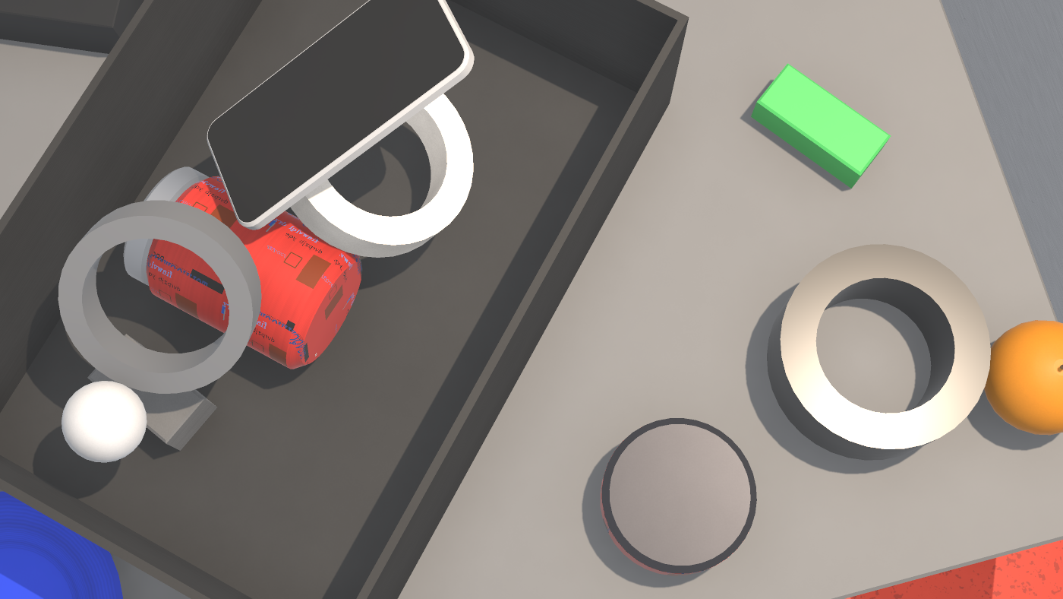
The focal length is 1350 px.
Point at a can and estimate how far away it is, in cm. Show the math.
Pixel: (678, 496)
Edges: (678, 418), (678, 575)
Size in pixels = 575 - 418 = 157 px
True size: about 8.5 cm
Distance = focal length * true size / size in pixels = 1350 * 8.5 / 157 = 73.1 cm
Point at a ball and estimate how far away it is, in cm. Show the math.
Pixel: (104, 421)
Edges: (61, 421), (146, 421)
Size in pixels = 146 - 61 = 85 px
True size: about 4.2 cm
Distance = focal length * true size / size in pixels = 1350 * 4.2 / 85 = 66.7 cm
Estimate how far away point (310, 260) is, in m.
0.730
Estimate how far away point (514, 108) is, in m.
0.828
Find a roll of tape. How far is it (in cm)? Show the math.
Pixel: (128, 353)
Edges: (71, 252), (248, 340)
Size in pixels = sqrt((248 - 71)^2 + (340 - 252)^2) = 198 px
True size: about 9.9 cm
Distance = focal length * true size / size in pixels = 1350 * 9.9 / 198 = 67.5 cm
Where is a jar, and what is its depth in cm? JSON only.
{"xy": [283, 261], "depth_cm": 72.8}
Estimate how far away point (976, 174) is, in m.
0.817
